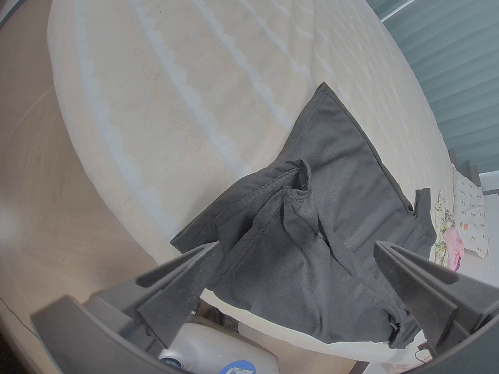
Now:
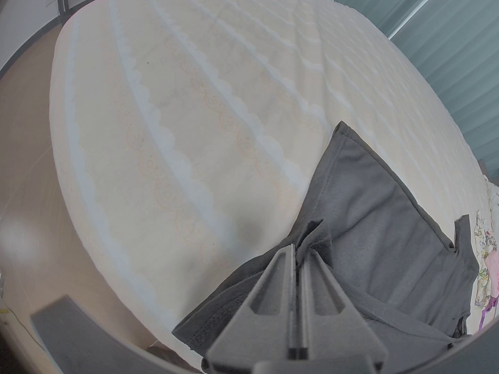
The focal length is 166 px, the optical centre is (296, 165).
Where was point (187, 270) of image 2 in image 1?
[193, 179]
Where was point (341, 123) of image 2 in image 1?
[323, 83]
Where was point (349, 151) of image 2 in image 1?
[327, 106]
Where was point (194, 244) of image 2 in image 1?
[200, 158]
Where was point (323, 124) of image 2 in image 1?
[308, 81]
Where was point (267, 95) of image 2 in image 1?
[263, 51]
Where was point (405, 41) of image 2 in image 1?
[395, 27]
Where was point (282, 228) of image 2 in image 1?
[271, 153]
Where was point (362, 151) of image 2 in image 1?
[338, 109]
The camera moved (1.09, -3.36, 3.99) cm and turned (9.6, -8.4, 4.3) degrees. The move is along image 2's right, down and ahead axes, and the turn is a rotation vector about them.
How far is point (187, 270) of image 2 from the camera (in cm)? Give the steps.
Match in image 1: (193, 179)
Lens distortion: too large to triangulate
Depth by eye ≈ 9.0 cm
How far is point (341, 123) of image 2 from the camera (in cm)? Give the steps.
Match in image 1: (323, 83)
Lens distortion: too large to triangulate
Depth by eye ≈ 20.3 cm
